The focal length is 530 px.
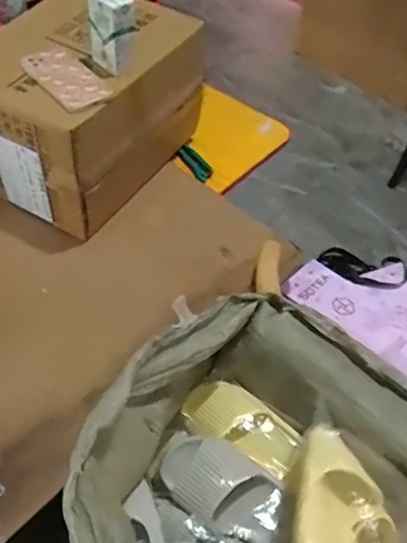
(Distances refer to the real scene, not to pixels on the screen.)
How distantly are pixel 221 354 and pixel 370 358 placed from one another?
9.04 inches

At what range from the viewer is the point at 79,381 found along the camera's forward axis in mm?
810

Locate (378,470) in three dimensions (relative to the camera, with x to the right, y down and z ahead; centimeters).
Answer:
(23.3, 26.8, 70.0)

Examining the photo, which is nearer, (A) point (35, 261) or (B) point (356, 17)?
(A) point (35, 261)

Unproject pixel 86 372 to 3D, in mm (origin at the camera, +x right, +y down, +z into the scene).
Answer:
(-187, 161, 821)

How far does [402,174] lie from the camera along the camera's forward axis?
199.3cm

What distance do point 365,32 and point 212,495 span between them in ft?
6.694

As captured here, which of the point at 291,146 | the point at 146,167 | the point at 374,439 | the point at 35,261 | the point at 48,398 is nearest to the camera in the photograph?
the point at 374,439

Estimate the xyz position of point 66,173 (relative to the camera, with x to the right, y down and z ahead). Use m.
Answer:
(-0.224, -0.157, 0.869)

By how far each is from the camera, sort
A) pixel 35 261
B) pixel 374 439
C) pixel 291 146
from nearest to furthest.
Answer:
1. pixel 374 439
2. pixel 35 261
3. pixel 291 146

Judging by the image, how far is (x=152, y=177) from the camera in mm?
1055

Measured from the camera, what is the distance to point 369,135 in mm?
2134

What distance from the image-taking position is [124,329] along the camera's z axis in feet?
2.879

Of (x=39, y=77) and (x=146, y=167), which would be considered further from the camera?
(x=146, y=167)

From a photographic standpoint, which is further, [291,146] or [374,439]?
[291,146]

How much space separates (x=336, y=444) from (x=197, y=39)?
0.711m

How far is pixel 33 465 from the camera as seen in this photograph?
71.6 cm

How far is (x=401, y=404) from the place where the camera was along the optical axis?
2.313 ft

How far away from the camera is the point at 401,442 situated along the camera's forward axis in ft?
2.270

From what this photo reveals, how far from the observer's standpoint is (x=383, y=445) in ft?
2.304

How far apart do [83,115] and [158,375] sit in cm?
40.2

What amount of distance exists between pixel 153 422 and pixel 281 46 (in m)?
2.182

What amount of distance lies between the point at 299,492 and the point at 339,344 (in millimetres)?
236
